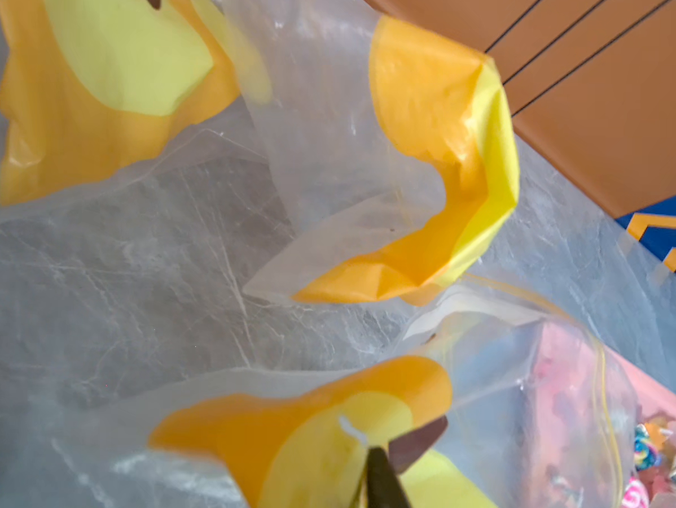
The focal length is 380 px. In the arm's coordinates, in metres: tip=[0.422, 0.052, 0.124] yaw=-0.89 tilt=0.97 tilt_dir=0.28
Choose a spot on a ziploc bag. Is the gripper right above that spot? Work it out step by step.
Ziploc bag: at (140, 13)
Going straight down, the gripper lands at: (232, 447)
Error right in the image ~ -0.067 m
Error up in the image ~ 0.121 m
Image right, in the arm's axes = (cos(yaw), sin(yaw)) = (cos(-0.89), sin(-0.89)) = (0.629, -0.777)
Image up, in the arm's axes = (-sin(yaw), cos(yaw)) = (0.777, 0.629)
Move = error right * image right + error up * image up = -0.067 * (0.629, -0.777) + 0.121 * (0.777, 0.629) = (0.052, 0.128) m
New position = tip + move = (0.422, 0.052) + (0.052, 0.128) = (0.474, 0.180) m
Length of the move = sqrt(0.052**2 + 0.128**2) = 0.138 m
Lined up (within 0.02 m)? 0.138 >= 0.02, so no
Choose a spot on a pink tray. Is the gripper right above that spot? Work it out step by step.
Pink tray: at (659, 399)
Going straight down, the gripper lands at: (232, 447)
Error right in the image ~ 0.408 m
Error up in the image ~ 0.027 m
Image right, in the arm's axes = (cos(yaw), sin(yaw)) = (cos(-0.89), sin(-0.89)) = (0.629, -0.777)
Image up, in the arm's axes = (-sin(yaw), cos(yaw)) = (0.777, 0.629)
Move = error right * image right + error up * image up = 0.408 * (0.629, -0.777) + 0.027 * (0.777, 0.629) = (0.278, -0.300) m
New position = tip + move = (0.422, 0.052) + (0.278, -0.300) = (0.700, -0.248) m
Length of the move = sqrt(0.278**2 + (-0.300)**2) = 0.409 m
Lined up (within 0.02 m)? 0.409 >= 0.02, so no
